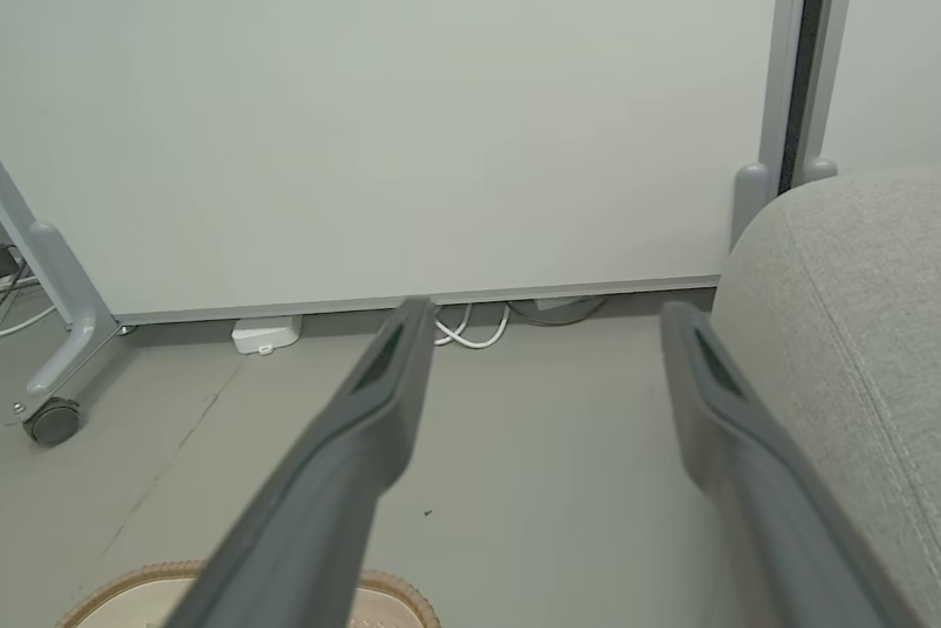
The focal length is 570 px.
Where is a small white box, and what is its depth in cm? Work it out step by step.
Pixel: (269, 332)
Endpoints: (232, 337), (298, 333)
Size in pixels = sqrt((298 - 232)**2 + (337 - 333)**2) = 66 px
Real size ~ 9.8 cm
Distance = focal length * real size / size in pixels = 570 * 9.8 / 66 = 84.6 cm
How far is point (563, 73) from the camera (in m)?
0.637
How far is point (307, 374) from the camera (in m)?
0.825
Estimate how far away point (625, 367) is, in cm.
77.6
